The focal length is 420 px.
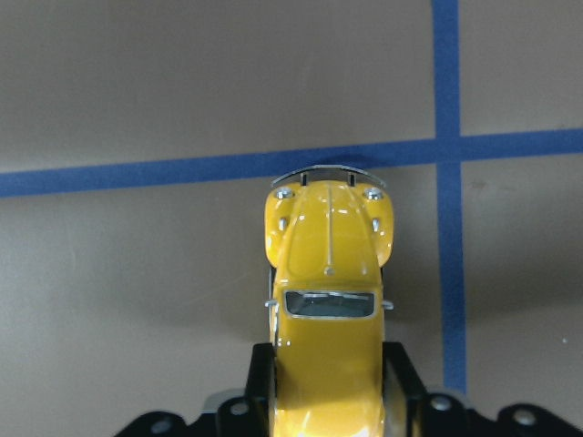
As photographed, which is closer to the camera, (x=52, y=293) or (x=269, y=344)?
(x=269, y=344)

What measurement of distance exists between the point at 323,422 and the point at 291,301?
0.135 ft

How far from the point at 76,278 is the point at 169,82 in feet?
0.303

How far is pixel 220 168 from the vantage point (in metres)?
0.175

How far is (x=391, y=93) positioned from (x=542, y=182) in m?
0.073

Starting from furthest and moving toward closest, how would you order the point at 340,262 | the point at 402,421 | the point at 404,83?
the point at 404,83, the point at 340,262, the point at 402,421

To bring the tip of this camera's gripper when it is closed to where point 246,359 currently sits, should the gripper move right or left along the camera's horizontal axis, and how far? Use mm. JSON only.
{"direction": "left", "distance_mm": 33}

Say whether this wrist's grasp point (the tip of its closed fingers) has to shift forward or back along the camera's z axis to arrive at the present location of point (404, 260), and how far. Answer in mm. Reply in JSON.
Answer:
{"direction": "forward", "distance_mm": 19}

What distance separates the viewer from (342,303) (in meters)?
0.138

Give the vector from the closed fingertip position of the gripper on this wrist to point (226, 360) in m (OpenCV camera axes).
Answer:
(-0.042, 0.004, 0.027)

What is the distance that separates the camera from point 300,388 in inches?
5.32

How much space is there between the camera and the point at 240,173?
0.175m

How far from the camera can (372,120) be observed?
171mm

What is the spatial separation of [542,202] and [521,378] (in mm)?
78

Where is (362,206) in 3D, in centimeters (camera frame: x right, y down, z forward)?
(2.5, -0.5, 15.3)

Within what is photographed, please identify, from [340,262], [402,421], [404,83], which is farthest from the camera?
[404,83]

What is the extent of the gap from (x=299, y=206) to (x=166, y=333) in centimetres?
8.6

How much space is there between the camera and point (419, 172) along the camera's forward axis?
0.174 meters

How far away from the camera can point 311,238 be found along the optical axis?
146 mm

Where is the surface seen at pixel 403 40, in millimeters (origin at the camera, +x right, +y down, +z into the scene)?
(43, -71, 167)

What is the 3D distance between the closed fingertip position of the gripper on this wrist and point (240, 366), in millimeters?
46

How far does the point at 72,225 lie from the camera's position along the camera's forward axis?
17.9 centimetres

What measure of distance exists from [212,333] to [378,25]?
0.476 feet

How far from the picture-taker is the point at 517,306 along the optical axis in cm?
18.2

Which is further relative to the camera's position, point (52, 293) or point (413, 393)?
point (52, 293)

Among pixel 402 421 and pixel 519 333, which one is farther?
pixel 519 333

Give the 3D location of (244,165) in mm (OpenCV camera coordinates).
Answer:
(-20, -23, 175)
